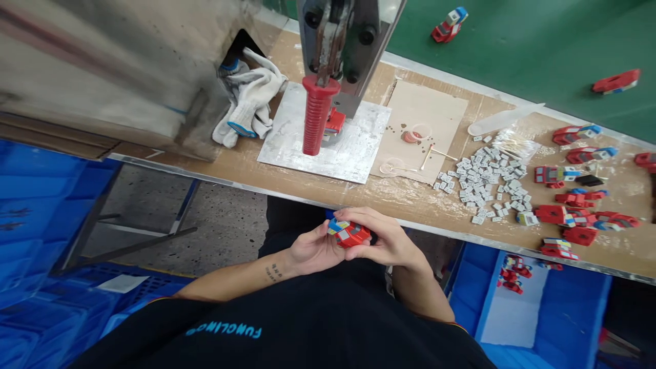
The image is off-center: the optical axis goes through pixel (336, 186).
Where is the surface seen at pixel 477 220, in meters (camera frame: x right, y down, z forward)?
(0.296, 0.096, 0.337)

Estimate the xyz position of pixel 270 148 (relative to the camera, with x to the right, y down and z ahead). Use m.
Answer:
(-0.117, -0.086, 0.282)

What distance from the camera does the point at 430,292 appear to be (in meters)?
0.252

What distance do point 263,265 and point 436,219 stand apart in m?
0.339

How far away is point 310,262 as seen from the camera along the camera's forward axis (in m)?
0.243

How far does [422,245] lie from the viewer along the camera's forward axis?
115.9 centimetres

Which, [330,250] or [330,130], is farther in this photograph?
[330,250]

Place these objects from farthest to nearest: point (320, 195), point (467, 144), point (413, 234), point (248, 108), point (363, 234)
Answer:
point (413, 234)
point (467, 144)
point (320, 195)
point (248, 108)
point (363, 234)

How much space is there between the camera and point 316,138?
14.7cm

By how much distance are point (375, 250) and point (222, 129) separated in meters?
0.335

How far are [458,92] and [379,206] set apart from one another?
1.173 ft

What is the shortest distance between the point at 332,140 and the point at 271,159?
115 mm

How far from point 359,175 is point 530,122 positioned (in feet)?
1.406

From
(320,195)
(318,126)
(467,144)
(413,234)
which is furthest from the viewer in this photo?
(413,234)

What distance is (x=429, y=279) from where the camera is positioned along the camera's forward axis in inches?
9.59

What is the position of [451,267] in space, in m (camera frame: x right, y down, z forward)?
(0.424, 0.404, 0.594)

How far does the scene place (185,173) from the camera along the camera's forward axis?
282 mm

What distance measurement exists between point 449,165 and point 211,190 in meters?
1.207

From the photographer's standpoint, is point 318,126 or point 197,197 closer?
point 318,126

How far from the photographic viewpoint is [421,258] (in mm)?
230

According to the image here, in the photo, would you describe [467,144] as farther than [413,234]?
No

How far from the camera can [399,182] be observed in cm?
31.9

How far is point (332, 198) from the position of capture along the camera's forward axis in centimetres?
30.2
